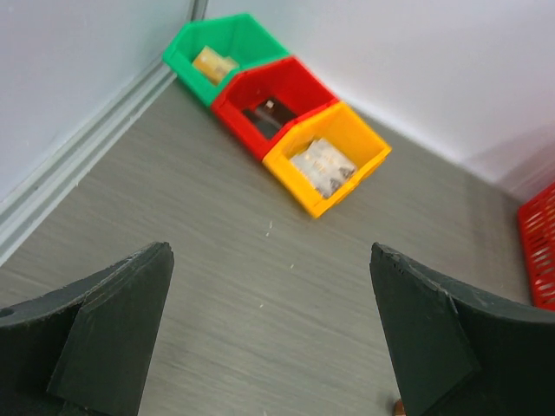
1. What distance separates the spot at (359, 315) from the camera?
46.1 cm
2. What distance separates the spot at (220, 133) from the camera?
53.9 cm
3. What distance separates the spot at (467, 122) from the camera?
70.6 cm
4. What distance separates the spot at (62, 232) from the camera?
37.8 cm
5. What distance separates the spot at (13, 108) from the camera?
33.4 cm
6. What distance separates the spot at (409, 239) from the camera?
57.2 cm
